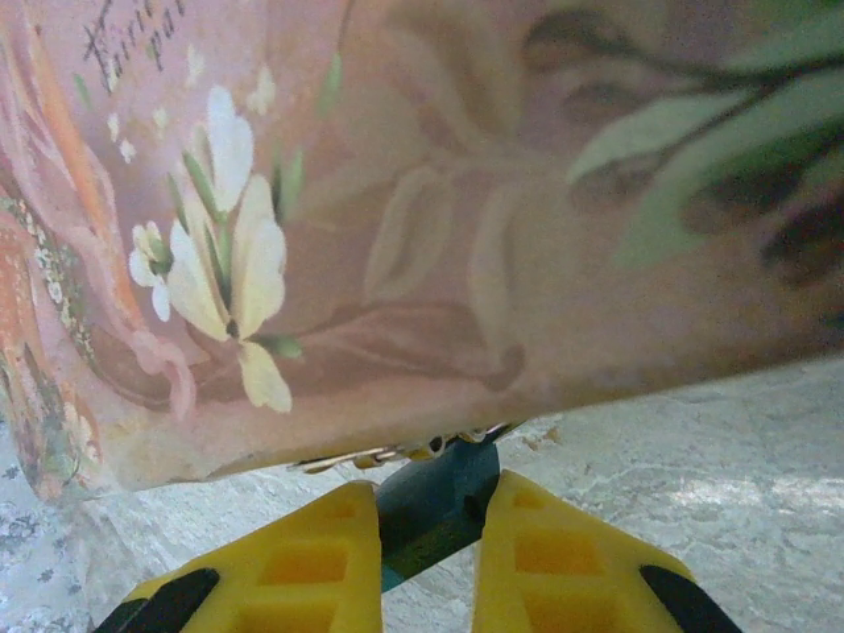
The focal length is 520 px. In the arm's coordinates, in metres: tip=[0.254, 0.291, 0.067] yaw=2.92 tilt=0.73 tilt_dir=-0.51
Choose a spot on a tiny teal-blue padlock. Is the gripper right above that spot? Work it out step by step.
Tiny teal-blue padlock: at (429, 516)
Where the gripper would land: (559, 415)
Offset right in the picture ~ 0.007 m (measured parallel to the ground, though from here the point appears left of the landing spot)
Offset up in the picture ~ 0.006 m (measured parallel to the ground, though from here the point appears below the landing spot)
Picture right, in the arm's axes = (cos(yaw), sin(yaw)) = (cos(2.92), sin(2.92)) = (-0.976, 0.220)
Picture up, in the arm's axes = (-sin(yaw), cos(yaw)) = (-0.220, -0.976)
Move = offset right * picture right + offset up * picture up = 0.007 * (-0.976, 0.220) + 0.006 * (-0.220, -0.976) = (-0.008, -0.004) m
Target = tip + move = (0.254, 0.291) + (-0.008, -0.004) = (0.246, 0.287) m
Length of the move = sqrt((-0.008)**2 + (-0.004)**2) = 0.009 m
Lined up (within 0.02 m)? 0.009 < 0.02, so yes
